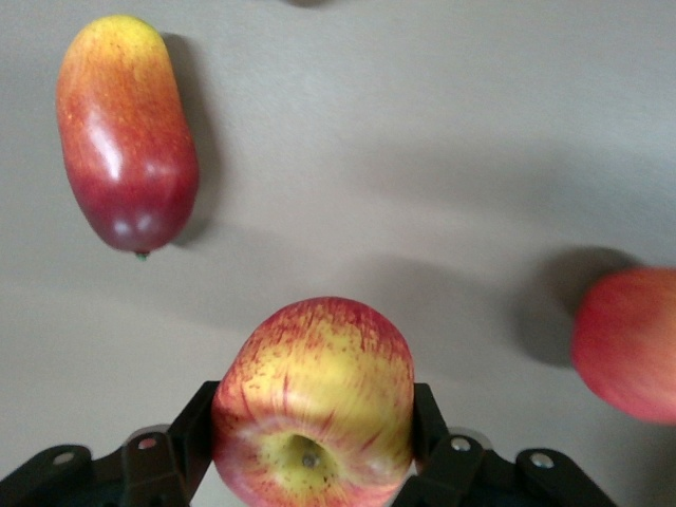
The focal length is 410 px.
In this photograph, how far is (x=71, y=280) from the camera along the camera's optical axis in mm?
287

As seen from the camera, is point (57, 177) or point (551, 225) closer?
point (551, 225)

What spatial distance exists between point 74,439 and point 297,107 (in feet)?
1.06

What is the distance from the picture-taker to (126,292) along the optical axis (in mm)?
284

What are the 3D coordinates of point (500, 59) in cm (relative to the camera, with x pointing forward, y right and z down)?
(21.1, 8.2, -10.3)

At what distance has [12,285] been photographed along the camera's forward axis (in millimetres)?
295

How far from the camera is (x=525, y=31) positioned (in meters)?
0.20

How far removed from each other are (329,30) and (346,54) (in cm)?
1.6

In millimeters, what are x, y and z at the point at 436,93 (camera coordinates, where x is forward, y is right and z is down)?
(220, 51, -89)

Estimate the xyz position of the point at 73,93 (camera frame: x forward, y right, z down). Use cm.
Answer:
(19.4, -12.8, -7.9)

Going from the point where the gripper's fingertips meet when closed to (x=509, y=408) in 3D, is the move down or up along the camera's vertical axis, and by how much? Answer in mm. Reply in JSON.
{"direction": "down", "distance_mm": 38}

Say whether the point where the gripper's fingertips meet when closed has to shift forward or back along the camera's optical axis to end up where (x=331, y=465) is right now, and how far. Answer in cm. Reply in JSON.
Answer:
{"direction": "back", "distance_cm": 3.7}

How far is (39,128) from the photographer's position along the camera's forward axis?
0.839 ft

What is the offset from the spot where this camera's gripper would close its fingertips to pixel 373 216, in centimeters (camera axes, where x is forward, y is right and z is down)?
(8.0, 2.9, -8.7)

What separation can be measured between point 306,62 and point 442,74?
7.4cm

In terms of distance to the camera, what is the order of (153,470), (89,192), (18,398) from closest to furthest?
(153,470)
(89,192)
(18,398)

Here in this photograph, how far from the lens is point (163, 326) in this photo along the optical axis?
0.29m

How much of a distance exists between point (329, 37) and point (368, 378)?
0.18 meters

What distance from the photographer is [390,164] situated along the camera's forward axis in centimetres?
23.5

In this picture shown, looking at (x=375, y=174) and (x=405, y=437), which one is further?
(x=375, y=174)

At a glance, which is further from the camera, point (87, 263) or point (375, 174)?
point (87, 263)

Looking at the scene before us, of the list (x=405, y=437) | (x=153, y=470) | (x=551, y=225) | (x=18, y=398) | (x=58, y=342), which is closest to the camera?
(x=153, y=470)

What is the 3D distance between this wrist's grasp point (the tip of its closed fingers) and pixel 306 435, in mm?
42

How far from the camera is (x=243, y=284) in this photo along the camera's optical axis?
0.887ft

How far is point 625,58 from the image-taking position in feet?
0.66

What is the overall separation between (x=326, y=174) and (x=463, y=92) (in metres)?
0.09

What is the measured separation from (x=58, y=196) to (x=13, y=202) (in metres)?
0.04
